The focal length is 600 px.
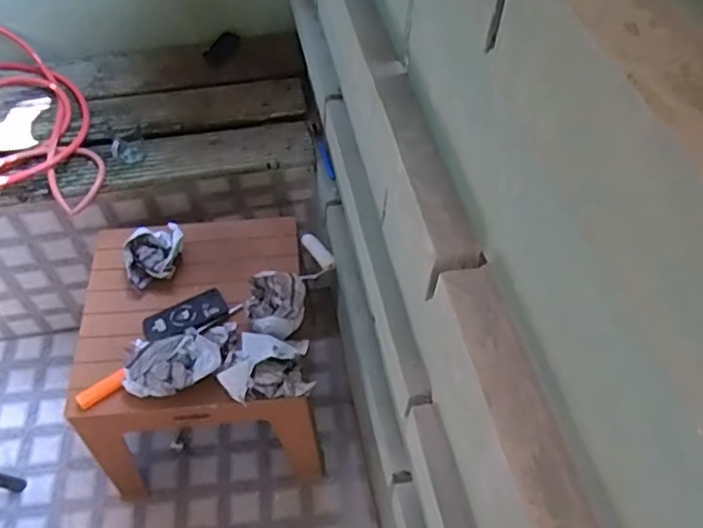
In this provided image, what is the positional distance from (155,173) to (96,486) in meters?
0.787

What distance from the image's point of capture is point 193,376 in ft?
3.626

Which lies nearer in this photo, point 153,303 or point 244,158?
point 153,303

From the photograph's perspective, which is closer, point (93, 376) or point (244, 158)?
point (93, 376)

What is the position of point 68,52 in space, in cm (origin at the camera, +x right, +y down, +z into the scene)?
(-71.5, -53.3, 151.2)

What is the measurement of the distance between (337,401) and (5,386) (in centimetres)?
91.6

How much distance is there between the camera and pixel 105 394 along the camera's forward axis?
44.77 inches

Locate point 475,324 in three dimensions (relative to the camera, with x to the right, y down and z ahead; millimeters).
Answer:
(101, 49, 489)

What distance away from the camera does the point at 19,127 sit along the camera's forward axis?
1463mm

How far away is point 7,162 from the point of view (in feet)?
4.474

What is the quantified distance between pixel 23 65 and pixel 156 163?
448 mm

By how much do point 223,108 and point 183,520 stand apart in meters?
1.016

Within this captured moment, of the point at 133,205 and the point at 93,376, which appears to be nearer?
the point at 93,376

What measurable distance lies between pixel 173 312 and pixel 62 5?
81.5 cm

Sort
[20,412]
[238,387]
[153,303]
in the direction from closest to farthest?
[238,387], [153,303], [20,412]

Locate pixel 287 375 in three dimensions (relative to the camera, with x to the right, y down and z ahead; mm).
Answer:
(-118, 207, 1111)

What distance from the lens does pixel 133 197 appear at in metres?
1.397

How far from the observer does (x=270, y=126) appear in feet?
4.880

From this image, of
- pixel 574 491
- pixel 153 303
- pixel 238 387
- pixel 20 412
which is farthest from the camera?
pixel 20 412

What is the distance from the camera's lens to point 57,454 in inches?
60.50

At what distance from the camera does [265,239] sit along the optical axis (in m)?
1.357

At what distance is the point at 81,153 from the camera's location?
1.405 metres

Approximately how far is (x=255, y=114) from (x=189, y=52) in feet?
0.821
